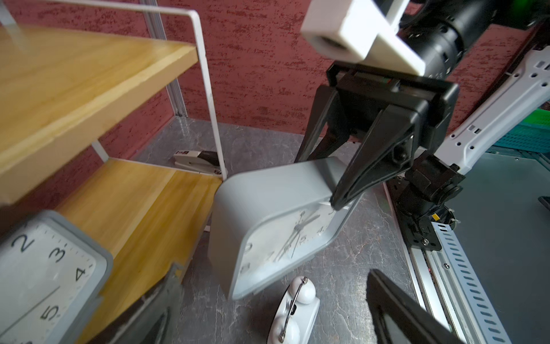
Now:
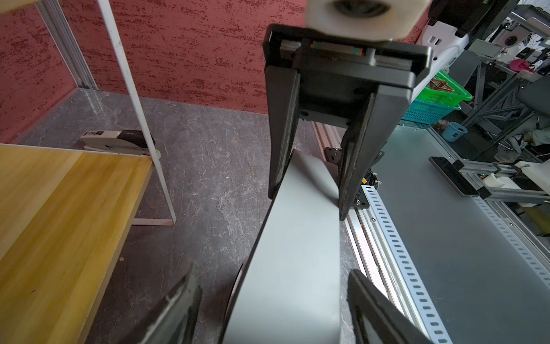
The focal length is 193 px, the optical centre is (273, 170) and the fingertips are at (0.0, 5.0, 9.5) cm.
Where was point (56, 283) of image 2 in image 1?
[152, 269]
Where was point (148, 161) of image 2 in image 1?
[219, 180]
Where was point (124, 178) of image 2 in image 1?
[201, 193]
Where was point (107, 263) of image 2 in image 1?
[185, 260]
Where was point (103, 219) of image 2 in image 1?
[184, 224]
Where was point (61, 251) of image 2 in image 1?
[157, 245]
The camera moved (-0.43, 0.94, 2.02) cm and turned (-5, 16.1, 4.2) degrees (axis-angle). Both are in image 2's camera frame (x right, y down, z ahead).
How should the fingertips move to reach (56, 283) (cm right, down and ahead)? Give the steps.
Match in image 1: (152, 269)
Lens distortion: small
Corrected for the turn = (152, 269) rotated by (5, -16.1, -4.2) degrees = (77, 283)
Shift in x = 77 - 56 = 21 px
Pixels from centre = 77 - 273 = -196 px
Depth = (focal length * move right - pixels from centre * move ahead) / shift = (193 * (-0.43) - (-196) * 2.02) / 21 = (-82.99 - (-395.92)) / 21 = 312.93 / 21 = 14.9 cm
Right of the camera ≈ -16.8 cm
Down from the camera ≈ 8.2 cm
Offset = (right, down, depth) - fingertips = (-16.8, 8.2, 14.9) - (0.0, 5.0, 9.5) = (-16.8, 3.2, 5.4) cm
Between the fingers? no
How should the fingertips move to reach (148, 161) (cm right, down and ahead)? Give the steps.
Match in image 1: (219, 180)
Lens distortion: small
Corrected for the turn = (219, 180) rotated by (5, -16.1, -4.2) degrees = (154, 170)
Shift in y = 170 - 161 = 9 px, too small to triangulate
Depth ≈ 24.6 cm
Right of the camera = (x - centre x) * depth / focal length = (148 - 273) * 24.6 / 193 = -15.9 cm
Down from the camera = (y - centre y) * depth / focal length = (161 - 170) * 24.6 / 193 = -1.1 cm
Offset = (right, down, depth) - fingertips = (-15.9, -1.1, 24.6) - (0.0, 5.0, 9.5) = (-15.9, -6.1, 15.1) cm
Between the fingers? no
